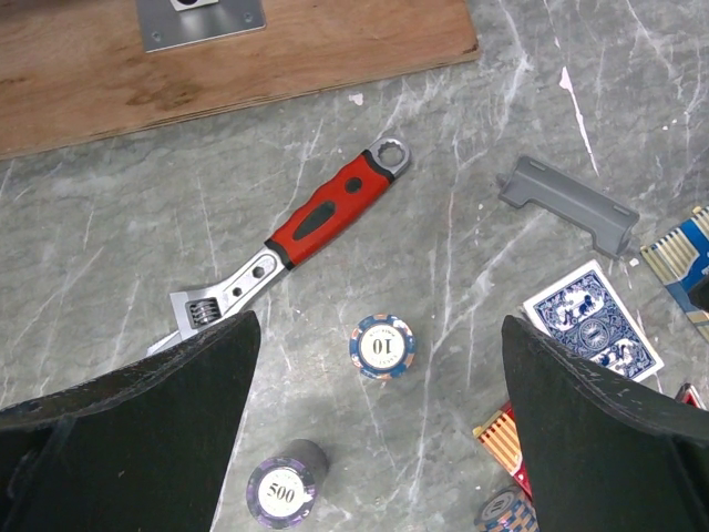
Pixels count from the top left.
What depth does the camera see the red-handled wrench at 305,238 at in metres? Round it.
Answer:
~0.36 metres
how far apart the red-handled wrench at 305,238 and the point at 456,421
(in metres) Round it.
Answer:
~0.17 metres
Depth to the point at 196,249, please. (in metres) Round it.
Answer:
~0.38 metres
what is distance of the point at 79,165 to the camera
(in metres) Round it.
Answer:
~0.40 metres
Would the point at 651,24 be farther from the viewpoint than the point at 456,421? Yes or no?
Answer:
Yes
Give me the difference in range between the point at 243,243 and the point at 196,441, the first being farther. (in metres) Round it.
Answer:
~0.27 metres
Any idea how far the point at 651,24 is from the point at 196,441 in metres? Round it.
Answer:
~0.48 metres
